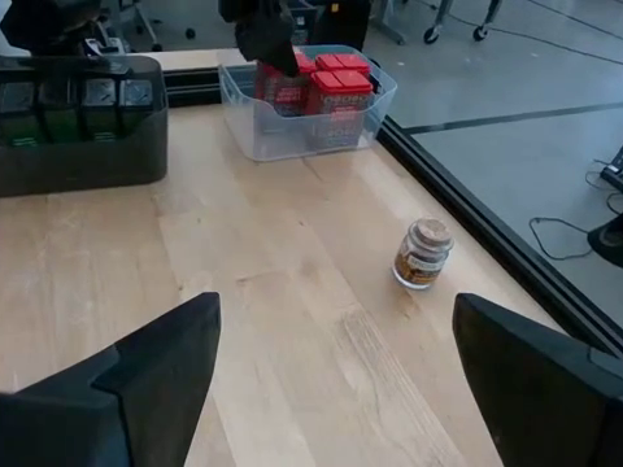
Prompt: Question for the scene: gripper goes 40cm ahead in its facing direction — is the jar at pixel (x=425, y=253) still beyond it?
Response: No.

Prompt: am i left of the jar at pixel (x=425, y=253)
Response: Yes.

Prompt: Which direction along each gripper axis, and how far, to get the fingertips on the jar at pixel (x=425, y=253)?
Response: Right 9.8cm, down 8.3cm, forward 23.0cm.

